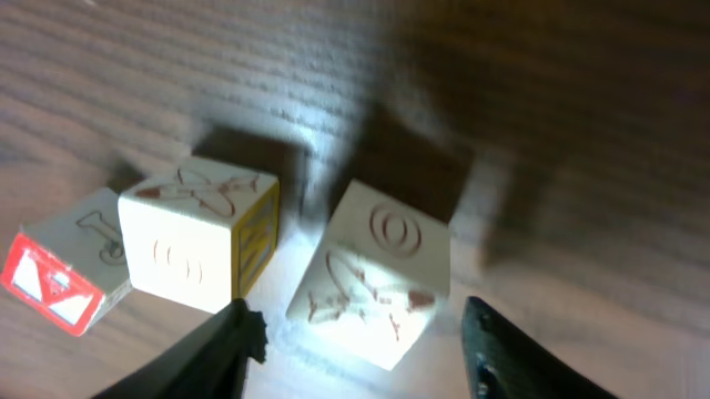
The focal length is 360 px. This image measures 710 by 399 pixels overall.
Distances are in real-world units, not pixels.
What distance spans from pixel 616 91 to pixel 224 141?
0.328 ft

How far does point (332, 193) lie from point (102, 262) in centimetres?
7.4

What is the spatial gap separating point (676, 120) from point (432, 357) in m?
0.098

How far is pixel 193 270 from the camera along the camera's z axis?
0.091m

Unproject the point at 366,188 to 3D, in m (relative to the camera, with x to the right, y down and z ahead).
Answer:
(0.004, -0.003, 0.101)

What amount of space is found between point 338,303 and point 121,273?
0.074 m

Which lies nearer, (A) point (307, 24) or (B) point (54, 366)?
(A) point (307, 24)

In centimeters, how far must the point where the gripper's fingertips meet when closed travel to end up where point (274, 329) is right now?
5.6

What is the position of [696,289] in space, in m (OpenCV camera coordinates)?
(0.091, 0.024, 0.094)

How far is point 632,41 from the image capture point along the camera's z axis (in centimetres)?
7.4

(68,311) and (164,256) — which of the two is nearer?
(164,256)

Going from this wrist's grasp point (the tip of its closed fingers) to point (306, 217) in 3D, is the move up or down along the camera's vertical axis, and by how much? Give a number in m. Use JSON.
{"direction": "up", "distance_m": 0.029}

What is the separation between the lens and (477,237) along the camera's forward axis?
10.2 cm

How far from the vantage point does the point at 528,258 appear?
0.101 metres

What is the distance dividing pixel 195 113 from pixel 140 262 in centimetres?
4.4

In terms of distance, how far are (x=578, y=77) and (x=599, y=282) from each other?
0.189 ft

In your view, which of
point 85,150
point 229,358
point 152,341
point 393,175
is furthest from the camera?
point 152,341

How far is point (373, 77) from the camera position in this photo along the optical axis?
8.9 cm

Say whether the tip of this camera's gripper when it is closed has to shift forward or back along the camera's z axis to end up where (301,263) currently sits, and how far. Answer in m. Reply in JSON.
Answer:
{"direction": "forward", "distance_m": 0.026}

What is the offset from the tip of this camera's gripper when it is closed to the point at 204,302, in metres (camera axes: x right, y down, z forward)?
(-0.039, -0.007, 0.001)

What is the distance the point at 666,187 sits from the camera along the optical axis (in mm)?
85

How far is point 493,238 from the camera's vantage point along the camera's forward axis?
101mm

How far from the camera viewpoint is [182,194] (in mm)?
91

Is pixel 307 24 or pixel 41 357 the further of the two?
pixel 41 357

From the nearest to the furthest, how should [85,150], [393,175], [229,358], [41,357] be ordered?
[229,358] < [393,175] < [85,150] < [41,357]

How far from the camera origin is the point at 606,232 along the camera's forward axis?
0.093 metres

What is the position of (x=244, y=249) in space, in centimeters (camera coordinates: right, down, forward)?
(-2.8, 1.3, 9.3)
